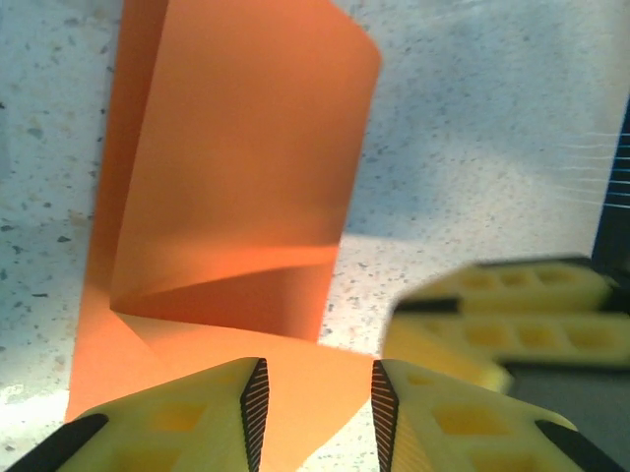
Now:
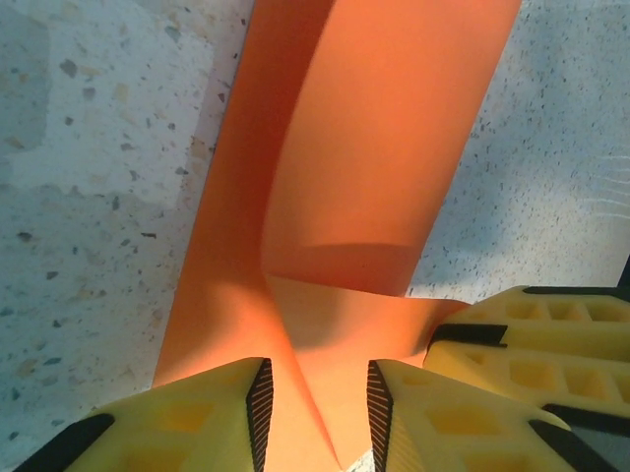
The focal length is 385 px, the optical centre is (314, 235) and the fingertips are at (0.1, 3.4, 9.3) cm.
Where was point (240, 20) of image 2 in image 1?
[99, 110]
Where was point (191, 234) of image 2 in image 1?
[82, 289]
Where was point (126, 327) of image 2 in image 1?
[30, 374]
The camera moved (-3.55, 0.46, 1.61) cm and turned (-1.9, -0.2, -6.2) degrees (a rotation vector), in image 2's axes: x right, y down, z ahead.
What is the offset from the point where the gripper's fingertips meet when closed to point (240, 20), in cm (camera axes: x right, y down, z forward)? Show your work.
Same point in image 1: (99, 110)
Lens distortion: small
Corrected for the turn = (99, 110) rotated by (1.9, 0.2, 6.2) degrees = (114, 73)
Shift in x = 114 − 240 = -126 px
Pixels from centre = 114 − 314 = -200 px
Depth = (focal length × move right − pixels from centre × move ahead) / shift = (385 × (-3.55) − (-200) × 1.61) / (-126) = (-1366.75 − (-322)) / (-126) = -1044.75 / (-126) = 8.3 cm
Right of the camera = (x − centre x) × depth / focal length = (240 − 314) × 8.3 / 385 = -1.6 cm
Down from the camera = (y − centre y) × depth / focal length = (20 − 235) × 8.3 / 385 = -4.6 cm
From the fingertips = (right, down, depth) − fingertips = (-1.6, -4.6, 8.3) − (0.1, 3.4, 9.3) = (-1.7, -8.0, -1.0) cm
Between the fingers? no
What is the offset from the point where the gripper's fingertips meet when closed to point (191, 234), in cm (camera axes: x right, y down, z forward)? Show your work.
Same point in image 1: (82, 289)
Lens distortion: small
Corrected for the turn = (82, 289) rotated by (1.9, 0.2, 6.2) degrees = (81, 251)
Shift in x = 81 − 191 = -110 px
Pixels from centre = 81 − 314 = -233 px
Depth = (focal length × move right − pixels from centre × move ahead) / shift = (385 × (-3.55) − (-233) × 1.61) / (-110) = (-1366.75 − (-375.13)) / (-110) = -991.62 / (-110) = 9.0 cm
Right of the camera = (x − centre x) × depth / focal length = (191 − 314) × 9.0 / 385 = -2.9 cm
Down from the camera = (y − centre y) × depth / focal length = (234 − 235) × 9.0 / 385 = 0.0 cm
From the fingertips = (right, down, depth) − fingertips = (-2.9, 0.0, 9.0) − (0.1, 3.4, 9.3) = (-3.0, -3.4, -0.3) cm
Between the fingers? no
